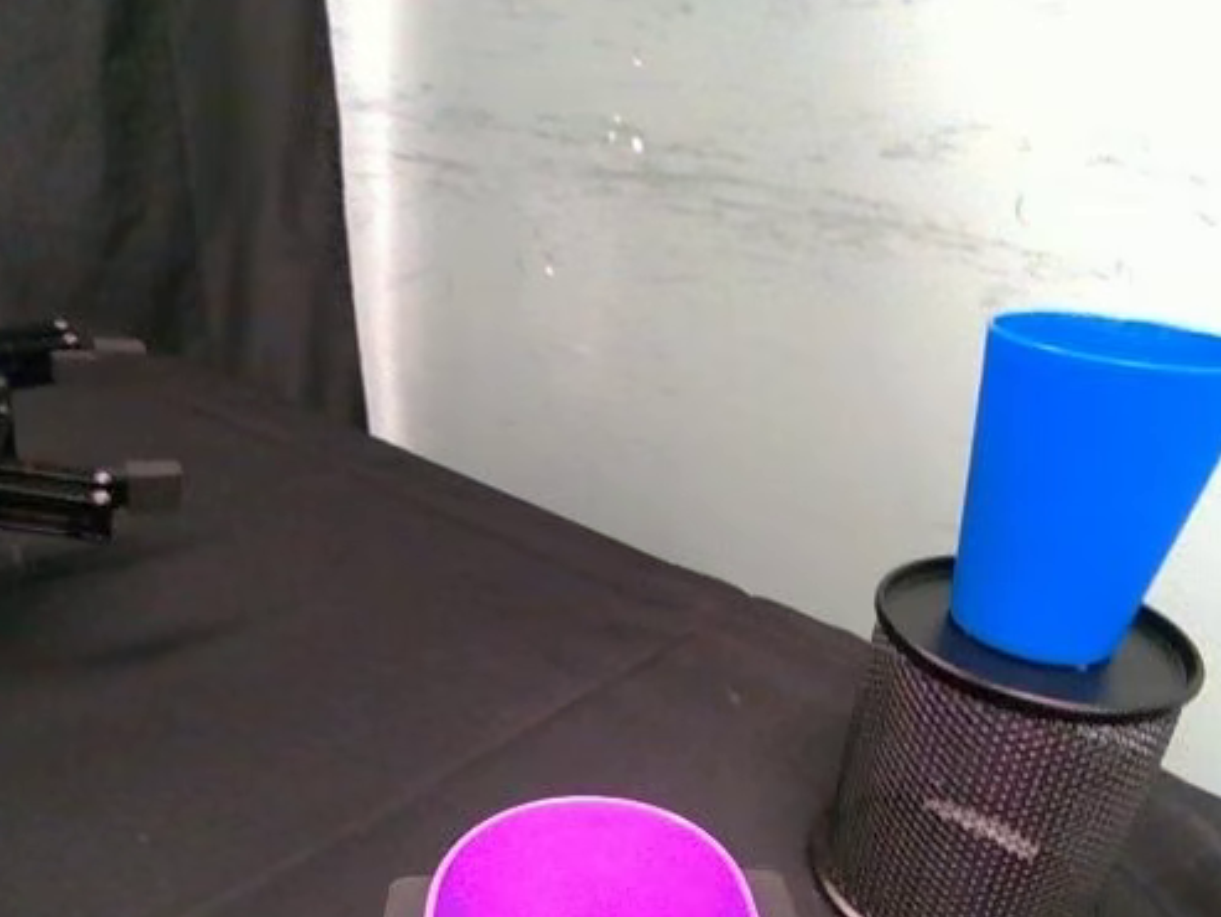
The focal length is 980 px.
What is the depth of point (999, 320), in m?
0.250
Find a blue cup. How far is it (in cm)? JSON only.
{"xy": [1108, 417], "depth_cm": 21.5}
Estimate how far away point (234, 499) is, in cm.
56.3
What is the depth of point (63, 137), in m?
0.770
